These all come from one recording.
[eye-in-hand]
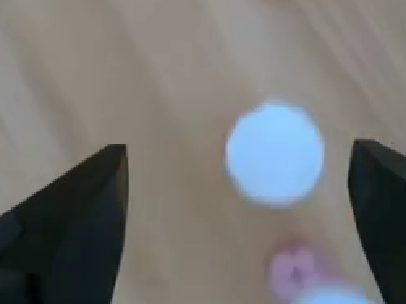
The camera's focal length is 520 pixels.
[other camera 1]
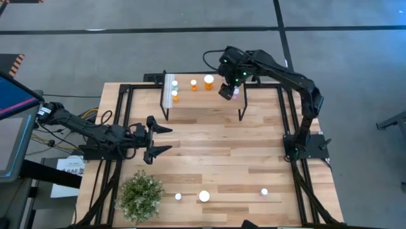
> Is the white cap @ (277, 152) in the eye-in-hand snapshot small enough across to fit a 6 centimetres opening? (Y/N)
Y
